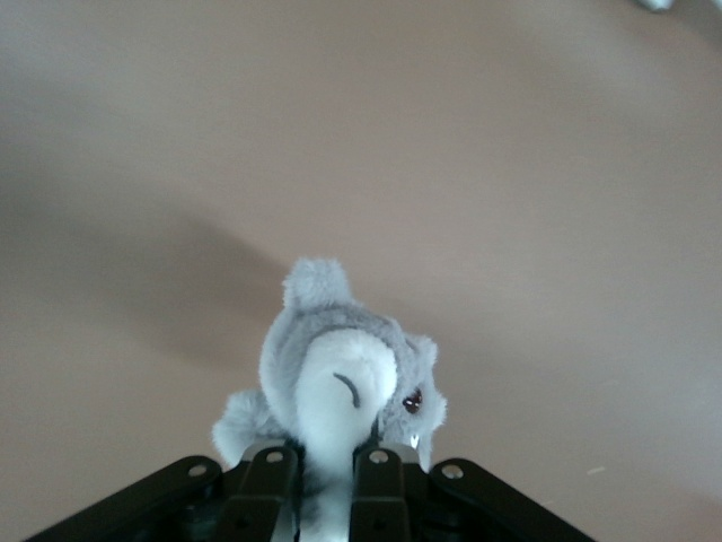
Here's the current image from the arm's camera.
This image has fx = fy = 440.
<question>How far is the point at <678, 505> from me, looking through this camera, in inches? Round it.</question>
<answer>17 inches.</answer>
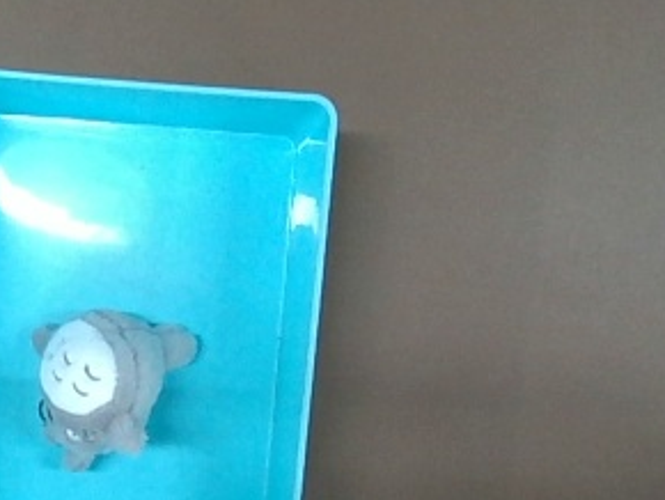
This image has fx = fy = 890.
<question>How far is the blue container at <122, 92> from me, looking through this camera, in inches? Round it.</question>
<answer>21 inches.</answer>
